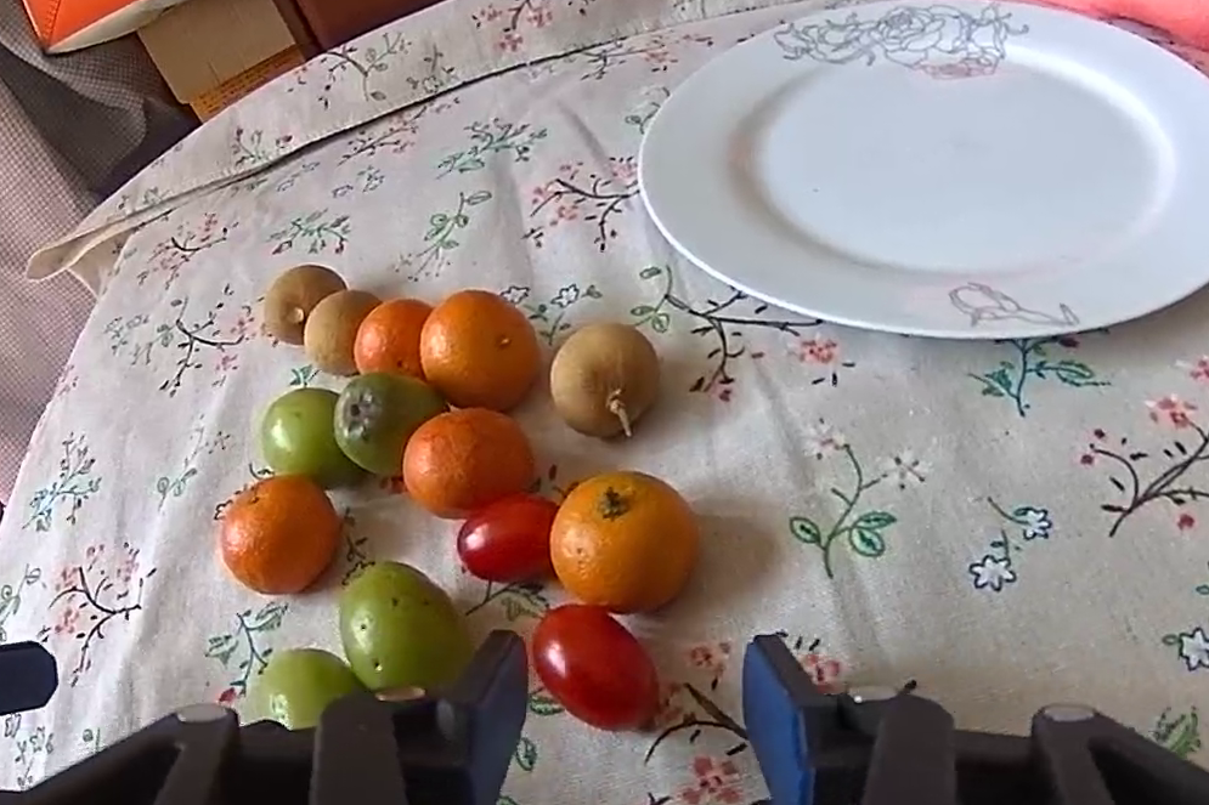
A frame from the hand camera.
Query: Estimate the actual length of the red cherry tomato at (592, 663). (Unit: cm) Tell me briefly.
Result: 3.1 cm or so.
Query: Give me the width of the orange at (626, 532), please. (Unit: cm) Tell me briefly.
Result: I'd put it at 3.1 cm.
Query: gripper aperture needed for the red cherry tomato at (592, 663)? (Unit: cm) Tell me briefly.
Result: Something like 2.0 cm.
